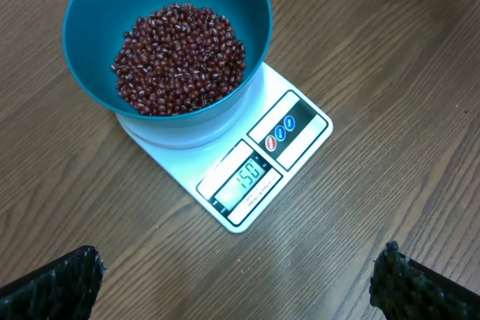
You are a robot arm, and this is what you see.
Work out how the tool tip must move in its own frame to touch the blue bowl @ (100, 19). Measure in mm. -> 133 mm left, 74 mm up and 227 mm forward
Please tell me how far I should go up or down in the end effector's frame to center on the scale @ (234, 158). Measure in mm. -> 50 mm down
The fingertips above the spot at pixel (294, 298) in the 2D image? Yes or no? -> Yes
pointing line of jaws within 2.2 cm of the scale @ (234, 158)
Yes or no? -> No
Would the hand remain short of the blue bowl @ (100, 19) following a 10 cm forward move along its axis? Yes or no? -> Yes
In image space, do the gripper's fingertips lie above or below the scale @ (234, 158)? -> Below
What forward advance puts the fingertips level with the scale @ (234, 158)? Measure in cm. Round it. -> 18 cm
